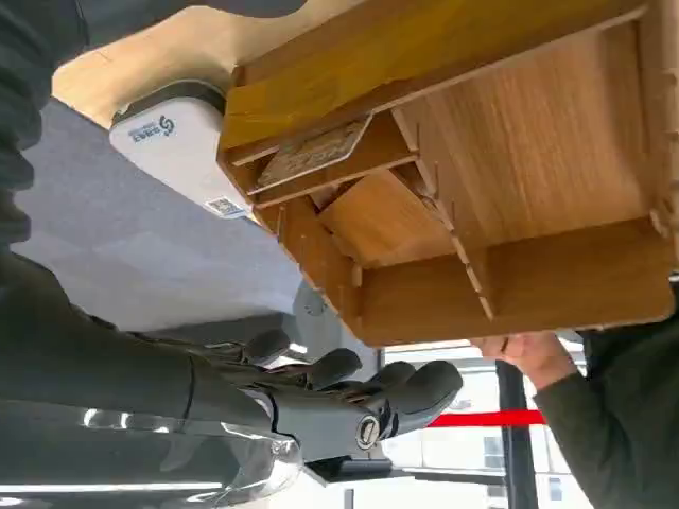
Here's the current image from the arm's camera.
> From where this photo was taken, how far away is the spot at (584, 414)?
around 79.1 cm
> From where this photo was taken, how far away is the spot at (589, 423)?
around 78.6 cm
> From where this photo was taken, how far away is the spot at (329, 200)?
around 31.2 cm
> From where this photo was taken, how far away is the spot at (320, 313)?
around 146.6 cm
> From where this photo was taken, how far away is the spot at (196, 100)?
around 27.7 cm
> From where this photo was taken, how far away is the spot at (41, 252)?
around 237.1 cm
> Say the depth of the spot at (624, 40).
around 20.6 cm
> Please give distance of the spot at (320, 313) from the spot at (41, 252).
around 175.5 cm
